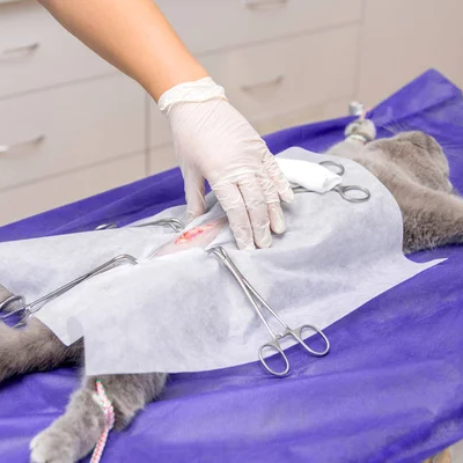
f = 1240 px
Input: depth of the hemostat forceps at pixel column 56, row 292
Output: approximately 111.9 cm
Input: Looking at the picture, what's the actual width of the white latex glove at pixel column 226, row 162?
Output: approximately 9.0 cm
